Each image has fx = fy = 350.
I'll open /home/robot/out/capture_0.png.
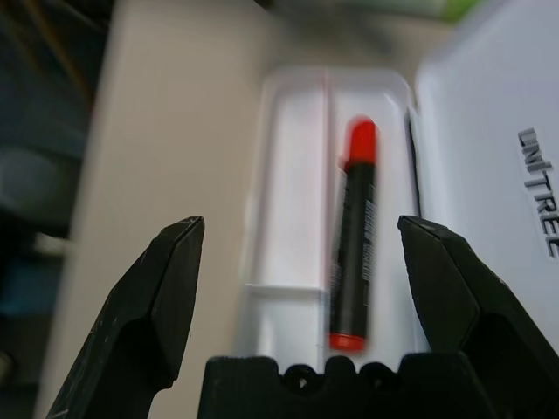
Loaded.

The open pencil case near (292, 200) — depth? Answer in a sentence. Measured from the camera, the open pencil case near (292, 200) is 18.5 cm away.
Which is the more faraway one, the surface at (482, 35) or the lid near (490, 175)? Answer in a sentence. Comparing the lid near (490, 175) and the surface at (482, 35), the more distant object is the surface at (482, 35).
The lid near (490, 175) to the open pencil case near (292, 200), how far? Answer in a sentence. The direct distance between the lid near (490, 175) and the open pencil case near (292, 200) works out to 9.3 cm.
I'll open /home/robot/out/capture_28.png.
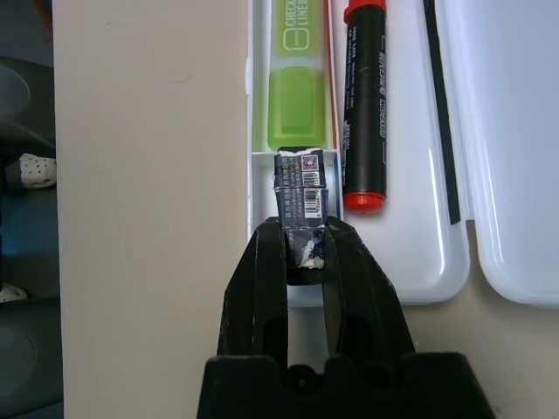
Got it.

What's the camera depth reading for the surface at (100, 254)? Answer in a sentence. The depth of the surface at (100, 254) is 15.3 cm.
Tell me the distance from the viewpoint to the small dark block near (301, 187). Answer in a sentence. The range from the camera to the small dark block near (301, 187) is 11.2 cm.
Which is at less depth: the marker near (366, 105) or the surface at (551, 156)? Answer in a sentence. When the marker near (366, 105) and the surface at (551, 156) are compared by distance to the camera, the closer is the surface at (551, 156).
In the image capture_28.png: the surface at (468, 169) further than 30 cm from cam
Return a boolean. False
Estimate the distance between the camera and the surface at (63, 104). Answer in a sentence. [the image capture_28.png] The surface at (63, 104) has a depth from the camera of 17.0 cm.
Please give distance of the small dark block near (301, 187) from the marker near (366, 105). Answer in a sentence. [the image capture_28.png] The segment joining the small dark block near (301, 187) and the marker near (366, 105) has a length of 5.8 cm.
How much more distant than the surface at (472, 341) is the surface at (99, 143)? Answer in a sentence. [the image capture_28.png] Depth-wise, the surface at (99, 143) exceeds the surface at (472, 341) by 2.9 cm.
